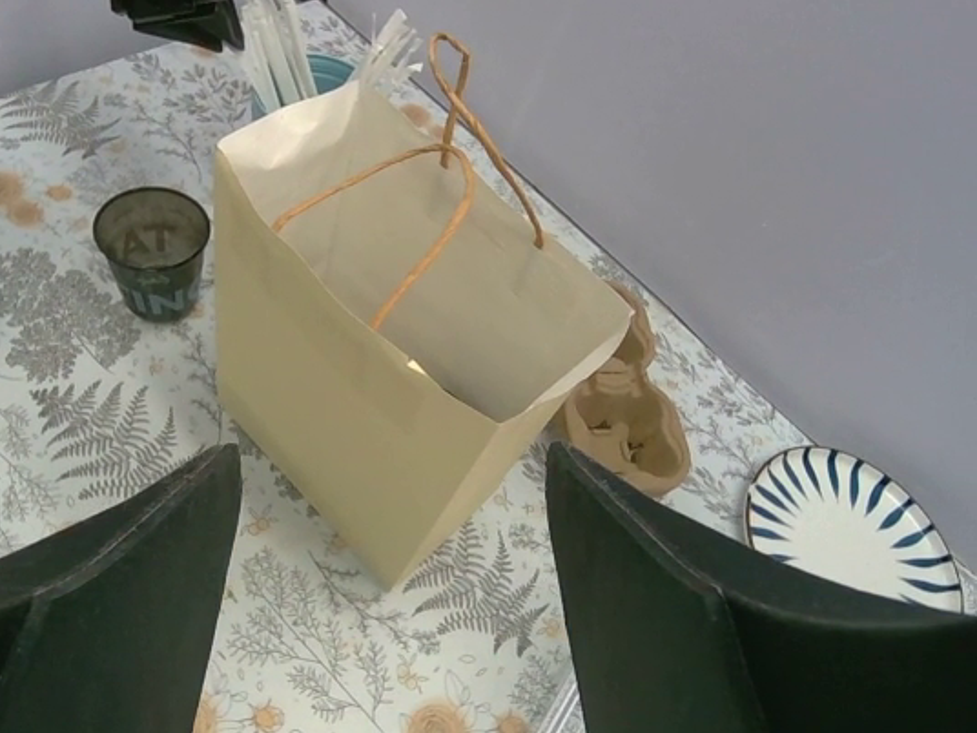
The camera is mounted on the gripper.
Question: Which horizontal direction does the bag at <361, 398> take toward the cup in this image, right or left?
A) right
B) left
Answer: B) left

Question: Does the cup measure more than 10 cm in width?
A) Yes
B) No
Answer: B) No

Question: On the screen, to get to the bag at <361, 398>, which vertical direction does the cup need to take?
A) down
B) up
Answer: A) down

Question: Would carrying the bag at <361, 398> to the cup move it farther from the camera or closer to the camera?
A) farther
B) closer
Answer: A) farther

